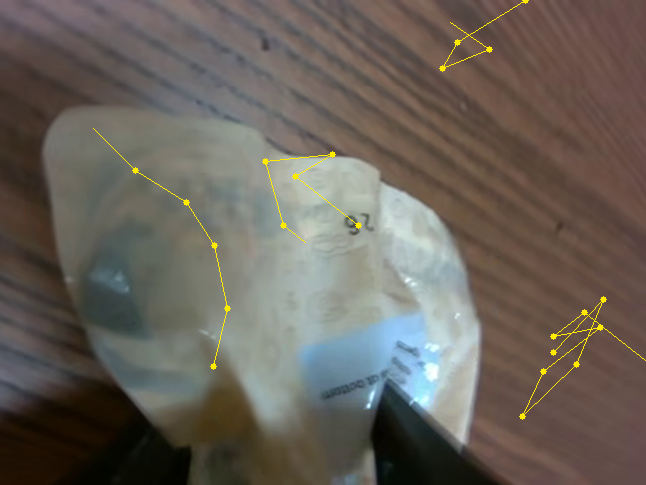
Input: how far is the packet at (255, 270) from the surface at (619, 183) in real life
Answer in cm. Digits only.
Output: 19.1
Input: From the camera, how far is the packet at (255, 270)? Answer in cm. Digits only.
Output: 9.6
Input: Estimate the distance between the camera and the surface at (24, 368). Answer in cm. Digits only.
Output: 9.9
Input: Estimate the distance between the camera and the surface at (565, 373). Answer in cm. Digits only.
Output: 21.5
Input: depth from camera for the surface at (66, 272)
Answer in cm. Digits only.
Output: 9.1
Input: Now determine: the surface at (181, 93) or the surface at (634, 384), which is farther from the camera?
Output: surface at (634, 384)
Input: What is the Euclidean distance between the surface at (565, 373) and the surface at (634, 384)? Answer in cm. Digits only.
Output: 6.4
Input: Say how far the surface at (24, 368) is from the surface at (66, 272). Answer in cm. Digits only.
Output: 3.0
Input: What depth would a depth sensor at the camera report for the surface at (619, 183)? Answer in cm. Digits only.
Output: 21.1
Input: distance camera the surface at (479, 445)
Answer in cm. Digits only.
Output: 19.1
